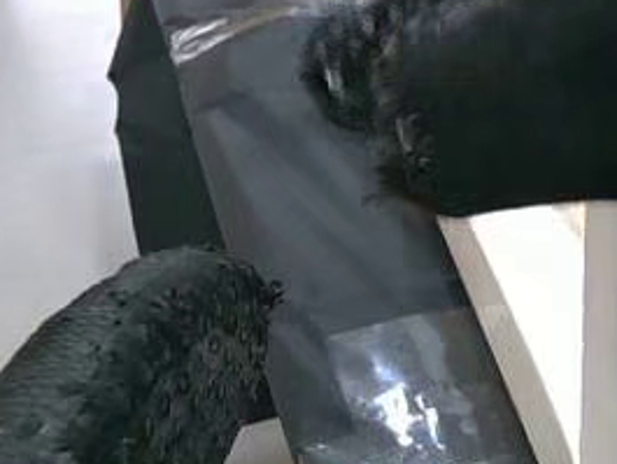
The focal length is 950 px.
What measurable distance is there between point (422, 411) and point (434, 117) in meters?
0.209

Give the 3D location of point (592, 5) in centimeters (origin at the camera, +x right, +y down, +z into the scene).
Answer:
(2.6, -2.1, 8.4)

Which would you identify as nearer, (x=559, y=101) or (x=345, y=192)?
(x=559, y=101)

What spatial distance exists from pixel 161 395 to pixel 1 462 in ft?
0.053

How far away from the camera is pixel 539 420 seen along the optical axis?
24.8cm

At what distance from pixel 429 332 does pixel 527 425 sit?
6.8 centimetres

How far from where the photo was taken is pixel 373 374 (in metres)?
0.309

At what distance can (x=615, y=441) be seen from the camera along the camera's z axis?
0.512ft

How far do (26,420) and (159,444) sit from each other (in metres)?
0.013

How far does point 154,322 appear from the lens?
84 mm

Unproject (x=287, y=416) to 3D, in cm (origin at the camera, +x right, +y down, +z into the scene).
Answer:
(-0.6, 5.7, 30.4)

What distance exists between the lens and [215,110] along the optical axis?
51.2cm

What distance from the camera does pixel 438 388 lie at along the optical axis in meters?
0.297

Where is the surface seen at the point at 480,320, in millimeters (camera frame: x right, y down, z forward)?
(55, 29, 303)

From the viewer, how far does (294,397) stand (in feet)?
1.014

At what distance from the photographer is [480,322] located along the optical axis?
321mm

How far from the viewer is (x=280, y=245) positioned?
387 millimetres

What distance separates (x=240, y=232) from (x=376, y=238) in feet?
0.200

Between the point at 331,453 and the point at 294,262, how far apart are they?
10.7 cm
